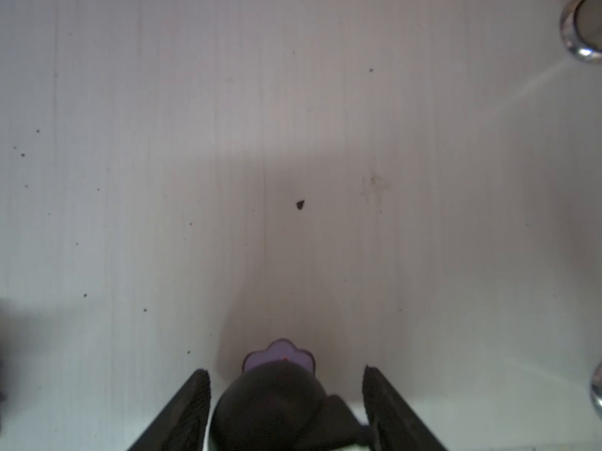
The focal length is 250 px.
> Estimate the distance from the camera to point <70, 318>. Give it in centimetres. Just the number.
9.7
> Give me the range from the camera to point <489, 122>. Give it in centimetres. Just the number.
12.5
> I need the actual distance from point <50, 138> to point <544, 269>, not the on-screen one. Give it in centimetres. Just the number.
22.4
